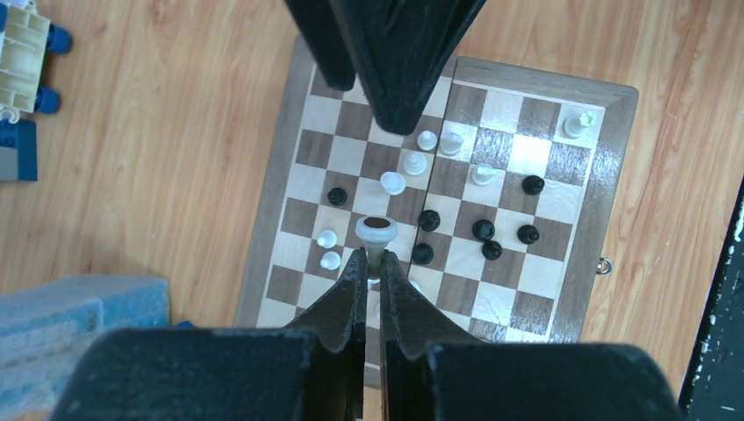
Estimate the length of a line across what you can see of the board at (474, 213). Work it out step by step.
Physical size: about 28.5 cm
Edge pixels: (266, 176), (602, 236)
Size in pixels = sqrt((602 - 266)^2 + (236 - 176)^2) = 341 px
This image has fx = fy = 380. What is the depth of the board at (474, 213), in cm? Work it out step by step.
Depth = focal length * physical size / size in pixels = 380 * 28.5 / 341 = 31.8 cm
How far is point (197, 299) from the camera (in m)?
0.376
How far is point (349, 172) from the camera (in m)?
0.327
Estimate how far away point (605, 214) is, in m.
0.296
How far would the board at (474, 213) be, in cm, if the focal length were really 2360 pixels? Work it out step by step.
Depth = focal length * physical size / size in pixels = 2360 * 28.5 / 341 = 197.2 cm
